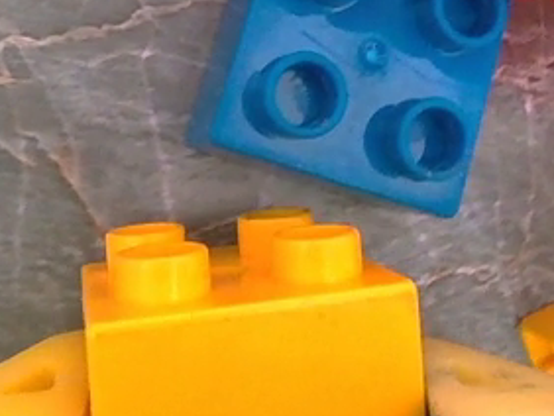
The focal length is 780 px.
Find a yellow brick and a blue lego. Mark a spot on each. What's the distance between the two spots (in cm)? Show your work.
Yellow brick: pixel (260, 391), depth ≈ 7.1 cm
Blue lego: pixel (356, 48), depth ≈ 8.9 cm
Gap across the image ≈ 3.4 cm
Depth gap = 8.9 - 7.1 = 1.8 cm
Straight-line distance = √(gap across the image² + depth gap²) = √(3.4² + 1.8²) = 3.8 cm
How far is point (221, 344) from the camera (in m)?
0.070
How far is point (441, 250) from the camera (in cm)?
11.2
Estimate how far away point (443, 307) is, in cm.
11.1
